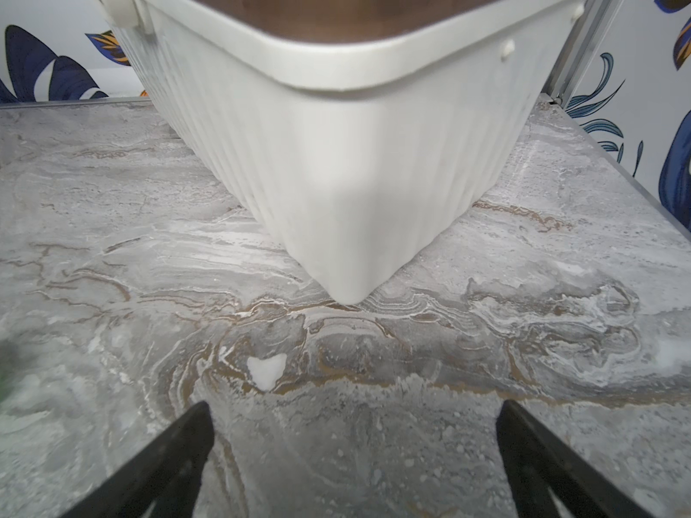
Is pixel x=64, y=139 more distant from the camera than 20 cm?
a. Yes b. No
a
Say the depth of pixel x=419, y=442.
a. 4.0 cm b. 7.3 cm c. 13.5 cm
c
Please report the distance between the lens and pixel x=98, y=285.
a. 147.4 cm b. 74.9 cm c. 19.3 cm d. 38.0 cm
c
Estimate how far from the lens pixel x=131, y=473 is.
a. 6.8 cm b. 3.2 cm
a
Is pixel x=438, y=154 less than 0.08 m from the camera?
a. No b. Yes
a
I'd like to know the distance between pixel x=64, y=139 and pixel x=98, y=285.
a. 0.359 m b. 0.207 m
b
